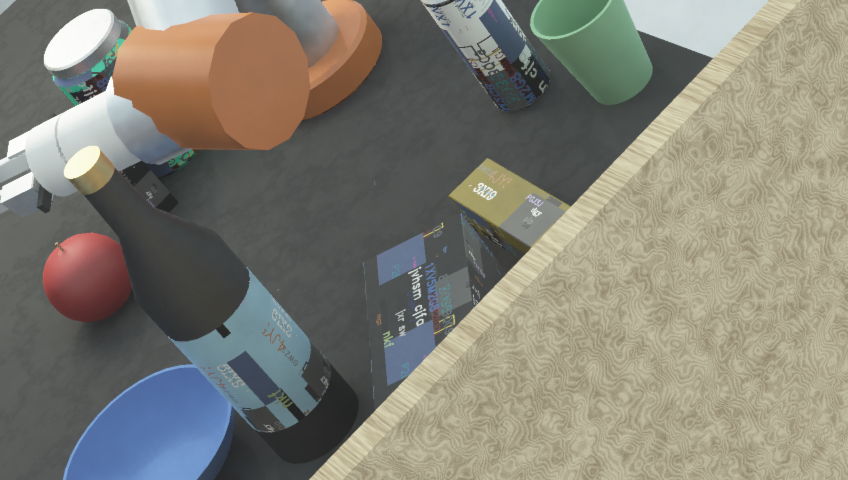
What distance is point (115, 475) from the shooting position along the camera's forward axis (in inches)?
67.70

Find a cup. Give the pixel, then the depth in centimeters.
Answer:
(595, 45), 167.1 centimeters

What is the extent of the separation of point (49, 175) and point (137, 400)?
0.212m

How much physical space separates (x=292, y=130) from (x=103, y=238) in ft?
1.201

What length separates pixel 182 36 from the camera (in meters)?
1.551

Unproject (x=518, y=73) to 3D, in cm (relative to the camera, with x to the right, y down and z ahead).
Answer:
(7.7, -13.6, 175.6)

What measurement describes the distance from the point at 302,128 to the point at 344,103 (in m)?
0.045

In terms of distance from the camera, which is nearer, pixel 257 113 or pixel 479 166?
pixel 257 113

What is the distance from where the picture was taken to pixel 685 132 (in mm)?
1150

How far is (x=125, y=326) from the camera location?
6.163 feet

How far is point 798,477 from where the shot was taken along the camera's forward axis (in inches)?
50.36

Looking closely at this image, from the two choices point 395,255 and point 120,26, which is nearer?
point 395,255

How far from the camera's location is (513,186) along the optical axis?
1.648 m

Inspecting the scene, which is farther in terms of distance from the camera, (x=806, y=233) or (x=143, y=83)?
(x=143, y=83)

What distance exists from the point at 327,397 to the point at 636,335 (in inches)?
18.58

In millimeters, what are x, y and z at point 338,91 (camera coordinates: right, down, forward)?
(-76, -133, 1927)

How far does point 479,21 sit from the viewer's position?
1721 mm

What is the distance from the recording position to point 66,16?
7.711 ft
